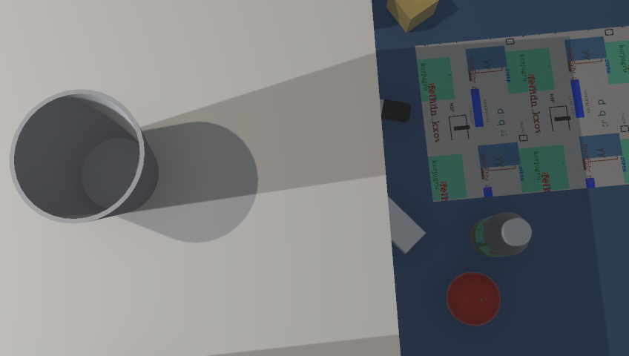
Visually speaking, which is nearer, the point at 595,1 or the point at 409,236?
the point at 409,236

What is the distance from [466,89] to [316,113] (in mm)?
405

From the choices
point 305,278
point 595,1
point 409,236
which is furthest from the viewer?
point 595,1

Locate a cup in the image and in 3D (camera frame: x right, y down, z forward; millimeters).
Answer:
(81,159), at (-175, -14, 474)

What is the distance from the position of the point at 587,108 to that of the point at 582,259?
19.7 centimetres

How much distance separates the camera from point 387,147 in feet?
2.693

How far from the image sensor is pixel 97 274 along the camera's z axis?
0.470 metres

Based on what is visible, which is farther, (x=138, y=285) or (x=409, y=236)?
(x=409, y=236)

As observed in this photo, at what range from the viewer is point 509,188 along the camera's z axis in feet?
2.652

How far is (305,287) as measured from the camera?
18.27 inches

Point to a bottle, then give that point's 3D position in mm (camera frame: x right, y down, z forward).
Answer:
(501, 235), at (206, 64, 695)

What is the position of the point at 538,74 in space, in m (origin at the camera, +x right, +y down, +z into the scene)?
(0.296, -0.136, 0.829)

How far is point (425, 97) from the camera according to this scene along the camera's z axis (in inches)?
32.63

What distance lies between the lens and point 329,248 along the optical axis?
0.468m

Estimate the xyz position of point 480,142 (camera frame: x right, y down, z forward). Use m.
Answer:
(0.216, -0.046, 0.818)

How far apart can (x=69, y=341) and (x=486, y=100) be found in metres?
0.589

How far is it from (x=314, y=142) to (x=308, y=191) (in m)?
0.038

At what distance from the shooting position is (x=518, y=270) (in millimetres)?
794

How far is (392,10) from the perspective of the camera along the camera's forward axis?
83.6 cm
